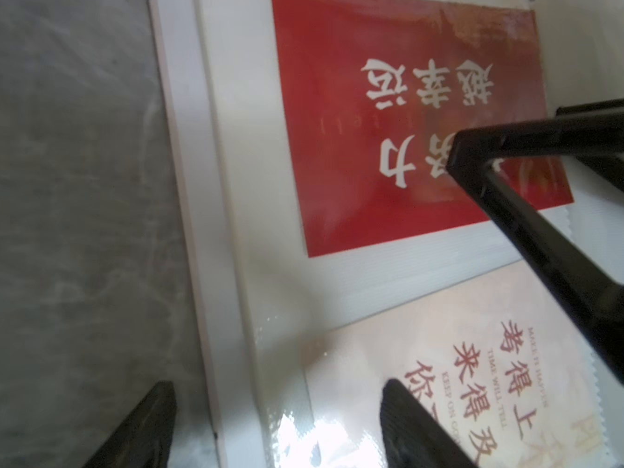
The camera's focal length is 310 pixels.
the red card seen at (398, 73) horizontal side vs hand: Right
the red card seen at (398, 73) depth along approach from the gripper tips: 82 mm
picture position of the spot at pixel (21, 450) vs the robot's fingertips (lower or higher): Lower
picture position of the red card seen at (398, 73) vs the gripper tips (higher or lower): Higher
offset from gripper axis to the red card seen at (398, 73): 51 mm to the right, 81 mm up
